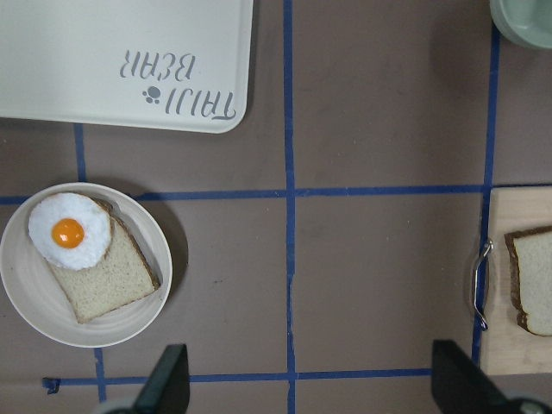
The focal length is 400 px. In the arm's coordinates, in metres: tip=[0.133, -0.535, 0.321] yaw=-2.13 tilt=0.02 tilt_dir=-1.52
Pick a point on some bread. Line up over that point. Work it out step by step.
Bread: pixel (530, 246)
Spot straight below the gripper: (284, 228)
Gap right in the image ≈ 0.289 m
Gap up in the image ≈ -0.024 m
Image right, in the arm's axes = (cos(yaw), sin(yaw)) = (cos(-2.13), sin(-2.13)) = (-0.531, -0.848)
Image up, in the arm's axes = (-sin(yaw), cos(yaw)) = (0.848, -0.531)
Move = gap right * image right + gap up * image up = 0.289 * (-0.531, -0.848) + (-0.024) * (0.848, -0.531) = (-0.174, -0.232) m
Target = tip + move = (0.133, -0.535) + (-0.174, -0.232) = (-0.041, -0.767) m
Distance to move = sqrt((-0.174)^2 + (-0.232)^2) = 0.290 m
Lined up before moving (within 0.02 m)? 0.290 >= 0.02, so no
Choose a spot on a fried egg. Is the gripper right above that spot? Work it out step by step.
Fried egg: pixel (70, 228)
Spot straight below the gripper: (284, 228)
Gap right in the image ≈ -0.240 m
Gap up in the image ≈ 0.010 m
Image right, in the arm's axes = (cos(yaw), sin(yaw)) = (cos(-2.13), sin(-2.13)) = (-0.531, -0.848)
Image up, in the arm's axes = (-sin(yaw), cos(yaw)) = (0.848, -0.531)
Move = gap right * image right + gap up * image up = -0.240 * (-0.531, -0.848) + 0.010 * (0.848, -0.531) = (0.136, 0.198) m
Target = tip + move = (0.133, -0.535) + (0.136, 0.198) = (0.269, -0.337) m
Distance to move = sqrt(0.136^2 + 0.198^2) = 0.240 m
Lined up (within 0.02 m)? 0.240 >= 0.02, so no
